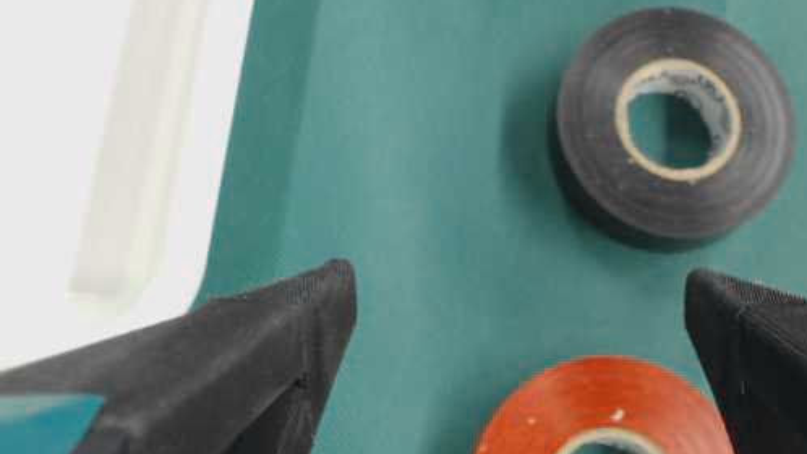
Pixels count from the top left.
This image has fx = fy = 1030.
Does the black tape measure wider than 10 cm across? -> No.
